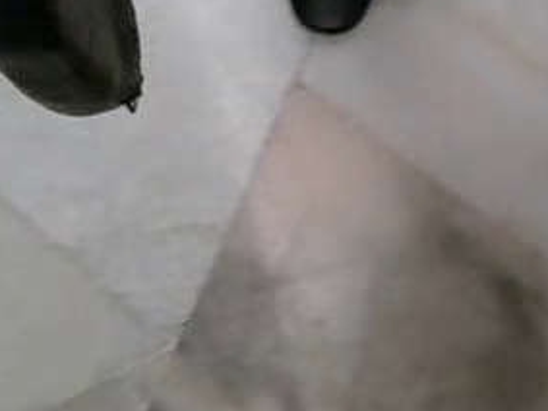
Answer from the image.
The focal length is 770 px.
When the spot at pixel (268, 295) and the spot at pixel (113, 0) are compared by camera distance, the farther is the spot at pixel (268, 295).
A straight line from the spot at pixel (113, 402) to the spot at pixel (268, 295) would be 0.144 meters long.
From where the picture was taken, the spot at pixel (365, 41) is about 0.587 meters away.
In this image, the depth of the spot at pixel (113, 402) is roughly 0.621 meters.
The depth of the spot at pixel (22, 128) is 0.613 meters.
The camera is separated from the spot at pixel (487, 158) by 0.587 meters.
